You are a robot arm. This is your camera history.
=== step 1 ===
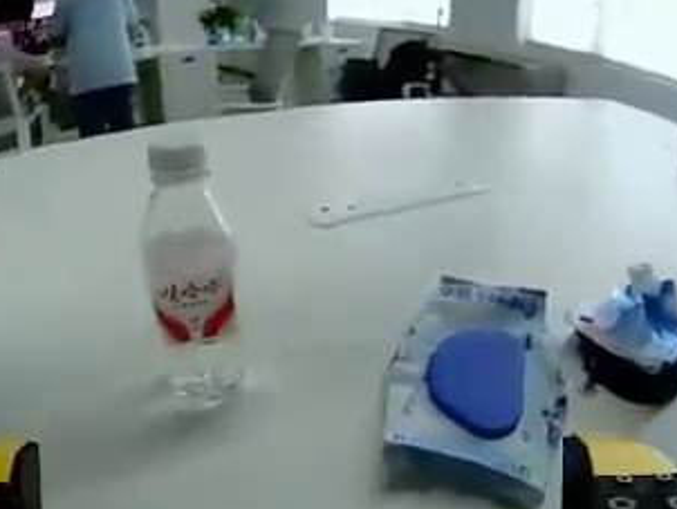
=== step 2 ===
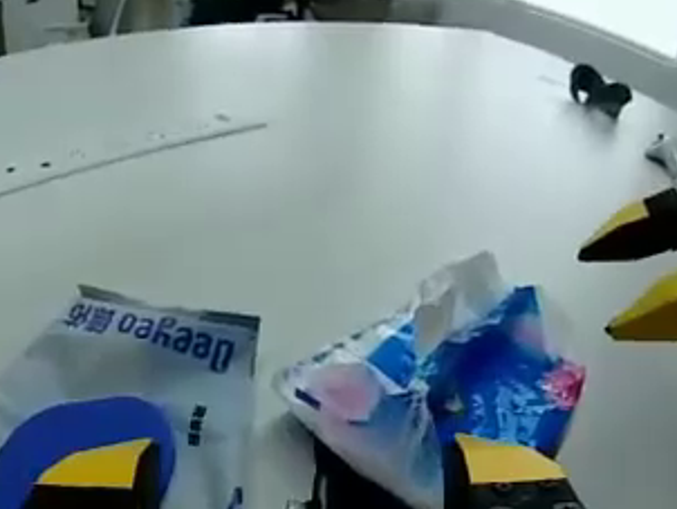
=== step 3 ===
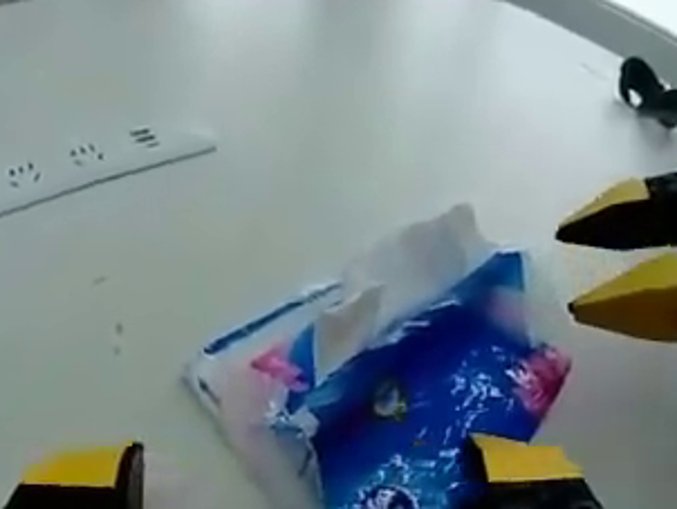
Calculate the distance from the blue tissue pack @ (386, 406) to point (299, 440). Best guess: 5 cm.
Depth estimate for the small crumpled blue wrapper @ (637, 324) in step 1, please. I'd say 31 cm.
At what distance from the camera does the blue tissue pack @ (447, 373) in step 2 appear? About 18 cm from the camera.
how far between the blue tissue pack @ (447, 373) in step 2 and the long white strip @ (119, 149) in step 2 It's about 36 cm.
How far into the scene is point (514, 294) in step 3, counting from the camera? The depth is 20 cm.
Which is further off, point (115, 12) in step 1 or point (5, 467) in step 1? It would be point (115, 12) in step 1.
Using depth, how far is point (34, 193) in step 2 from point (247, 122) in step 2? Best guess: 24 cm.
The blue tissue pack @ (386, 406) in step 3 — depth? The camera is 16 cm from the blue tissue pack @ (386, 406) in step 3.
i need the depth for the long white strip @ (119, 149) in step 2 Approximately 40 cm.
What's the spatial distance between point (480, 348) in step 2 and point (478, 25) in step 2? Around 251 cm, point to point.
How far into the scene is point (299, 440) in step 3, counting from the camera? Its depth is about 12 cm.
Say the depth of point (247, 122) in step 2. Somewhere near 49 cm.
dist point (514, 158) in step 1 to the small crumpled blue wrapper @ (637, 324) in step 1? They're about 59 cm apart.
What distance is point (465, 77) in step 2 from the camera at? Estimated at 85 cm.
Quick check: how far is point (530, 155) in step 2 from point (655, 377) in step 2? I'd say 35 cm.
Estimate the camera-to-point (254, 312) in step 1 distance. 40 cm from the camera.
